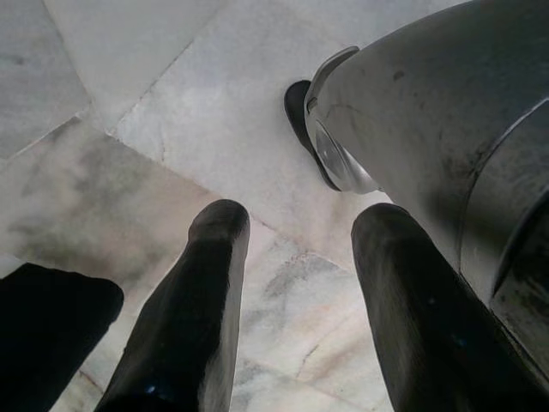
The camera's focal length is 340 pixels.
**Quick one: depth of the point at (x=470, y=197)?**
Its depth is about 8.3 cm.

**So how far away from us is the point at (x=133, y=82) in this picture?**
54.1 cm from the camera.

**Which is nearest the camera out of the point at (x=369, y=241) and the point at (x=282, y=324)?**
The point at (x=369, y=241) is closer to the camera.

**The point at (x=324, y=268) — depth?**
63.6 cm, roughly.

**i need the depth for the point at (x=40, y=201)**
The camera is 60.1 cm from the point at (x=40, y=201).

